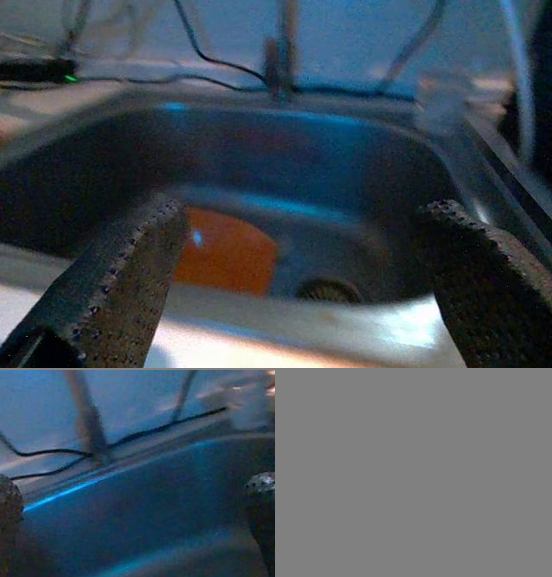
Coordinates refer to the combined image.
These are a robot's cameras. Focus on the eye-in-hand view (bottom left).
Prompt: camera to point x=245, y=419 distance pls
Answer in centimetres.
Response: About 55.5 cm from the camera.

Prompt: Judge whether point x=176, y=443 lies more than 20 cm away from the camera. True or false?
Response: true

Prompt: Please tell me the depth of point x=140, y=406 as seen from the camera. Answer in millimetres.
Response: It's about 618 mm away.

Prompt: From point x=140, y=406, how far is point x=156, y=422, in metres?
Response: That's roughly 0.043 m.

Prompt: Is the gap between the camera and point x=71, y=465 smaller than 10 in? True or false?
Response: false

